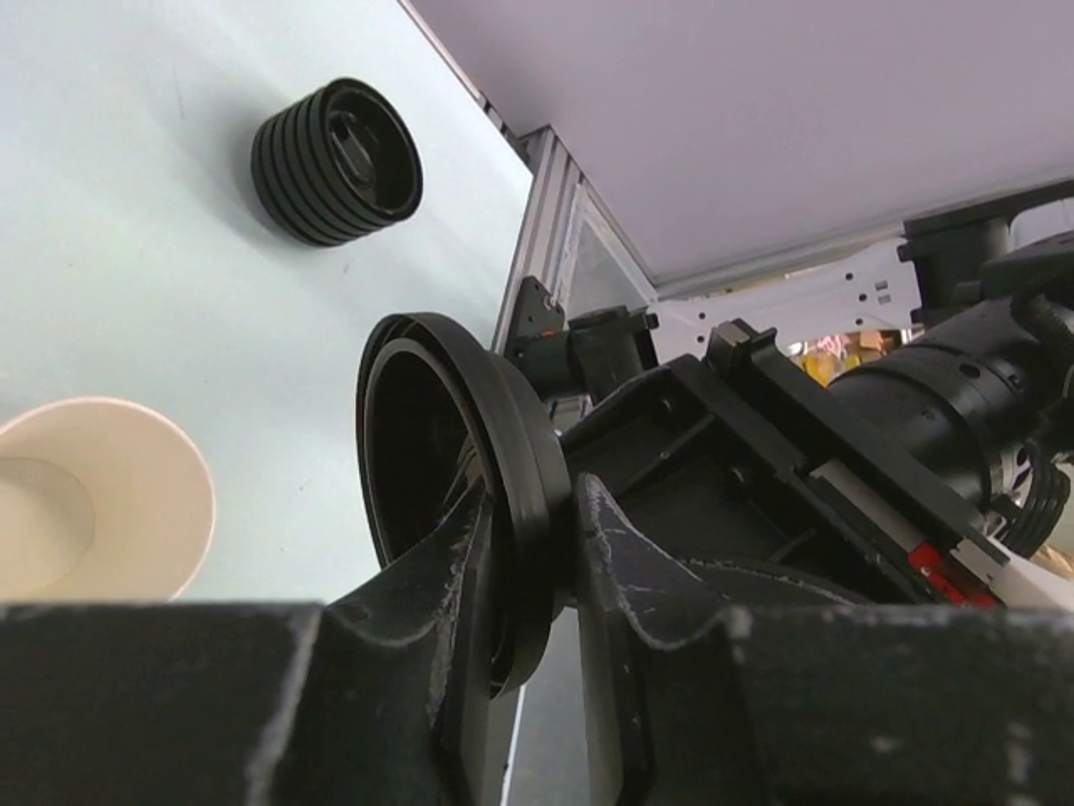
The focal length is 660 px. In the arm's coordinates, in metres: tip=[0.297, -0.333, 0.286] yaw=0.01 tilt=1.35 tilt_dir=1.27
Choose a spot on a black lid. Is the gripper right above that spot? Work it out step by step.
Black lid: at (428, 452)
Where the gripper would land: (61, 554)
Gap right in the picture ≈ 0.021 m
Gap up in the picture ≈ 0.020 m
Picture right, in the arm's axes = (cos(yaw), sin(yaw)) = (cos(0.01), sin(0.01)) = (1.000, 0.010)
Picture up, in the arm's axes = (-sin(yaw), cos(yaw)) = (-0.010, 1.000)
Move = gap right · picture right + gap up · picture up = 0.021 · (1.000, 0.010) + 0.020 · (-0.010, 1.000) = (0.021, 0.020) m
Goal = tip + move = (0.297, -0.333) + (0.021, 0.020) = (0.318, -0.313) m
Distance to move = √(0.021² + 0.020²) = 0.029 m
Lined up (within 0.02 m)? 0.029 ≥ 0.02, so no
